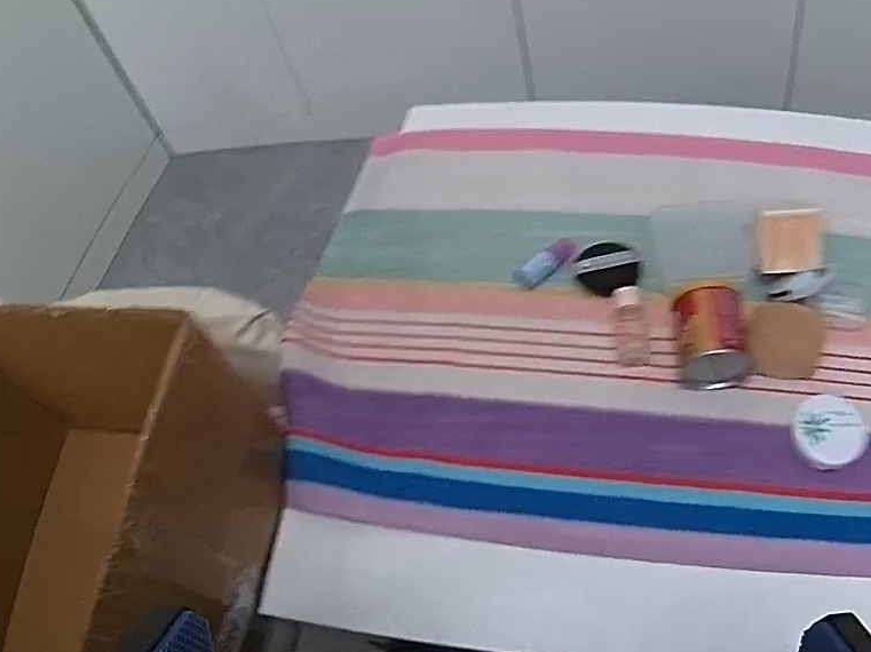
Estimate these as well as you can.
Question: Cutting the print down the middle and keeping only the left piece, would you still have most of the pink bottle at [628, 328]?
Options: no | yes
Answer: no

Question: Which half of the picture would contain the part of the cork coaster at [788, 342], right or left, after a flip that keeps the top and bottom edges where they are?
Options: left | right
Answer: left

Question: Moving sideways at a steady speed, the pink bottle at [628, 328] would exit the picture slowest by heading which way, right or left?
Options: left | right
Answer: left

